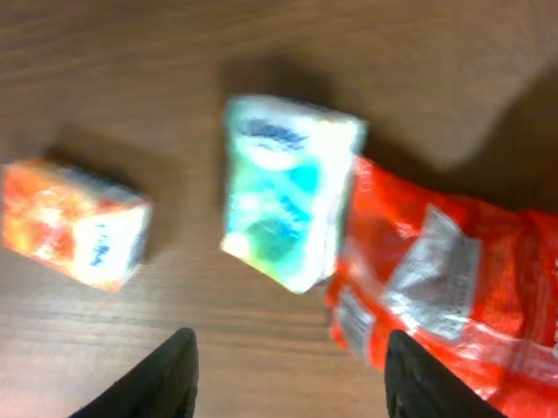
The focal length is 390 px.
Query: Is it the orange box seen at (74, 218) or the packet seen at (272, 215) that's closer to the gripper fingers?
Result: packet
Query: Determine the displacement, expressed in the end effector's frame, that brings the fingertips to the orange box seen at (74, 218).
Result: left: 0.114 m / down: 0.020 m / forward: 0.111 m
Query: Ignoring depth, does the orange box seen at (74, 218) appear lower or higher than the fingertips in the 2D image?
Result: higher
